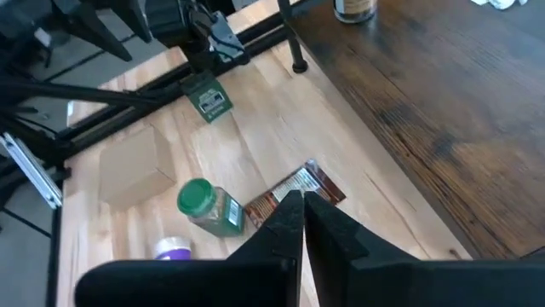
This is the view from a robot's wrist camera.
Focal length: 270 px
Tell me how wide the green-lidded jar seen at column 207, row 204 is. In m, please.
Just about 0.053 m.
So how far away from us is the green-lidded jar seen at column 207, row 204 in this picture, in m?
The depth is 0.307 m.
